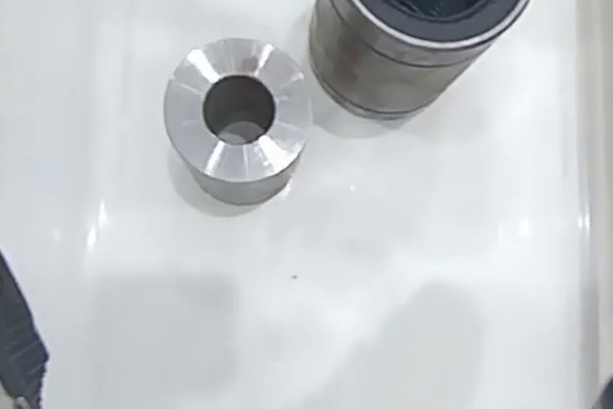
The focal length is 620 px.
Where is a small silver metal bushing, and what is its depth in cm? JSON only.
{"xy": [237, 102], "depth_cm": 16.3}
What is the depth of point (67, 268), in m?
0.193
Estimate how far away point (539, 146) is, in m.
0.218
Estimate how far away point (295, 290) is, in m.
0.204
